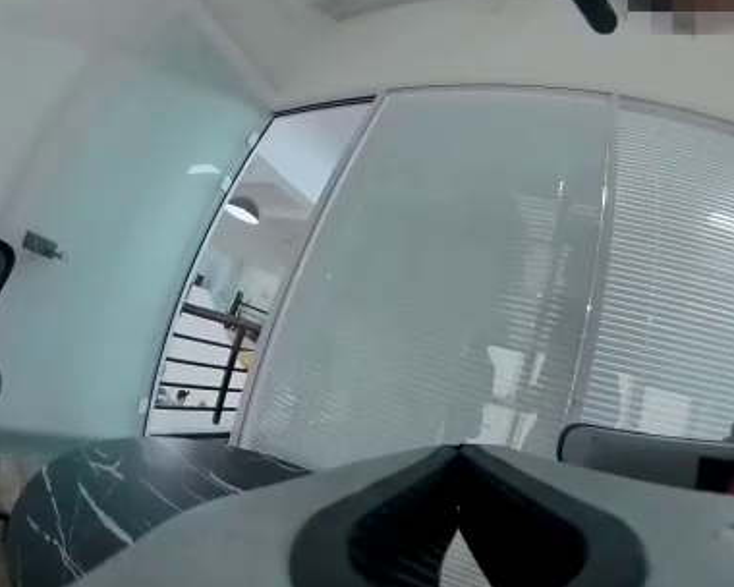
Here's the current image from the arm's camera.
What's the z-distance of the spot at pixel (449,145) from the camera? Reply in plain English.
It's 3.6 feet away.
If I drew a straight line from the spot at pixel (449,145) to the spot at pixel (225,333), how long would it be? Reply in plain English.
It's about 7.1 feet.
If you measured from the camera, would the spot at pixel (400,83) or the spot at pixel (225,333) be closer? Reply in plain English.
The spot at pixel (400,83) is closer to the camera.
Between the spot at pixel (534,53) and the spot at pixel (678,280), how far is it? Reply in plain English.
About 3.6 feet.
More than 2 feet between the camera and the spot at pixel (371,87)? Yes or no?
yes
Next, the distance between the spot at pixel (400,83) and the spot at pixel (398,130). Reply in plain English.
Somewhere around 1.2 feet.
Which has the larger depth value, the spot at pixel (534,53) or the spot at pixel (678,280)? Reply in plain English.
The spot at pixel (534,53) is the farther one.
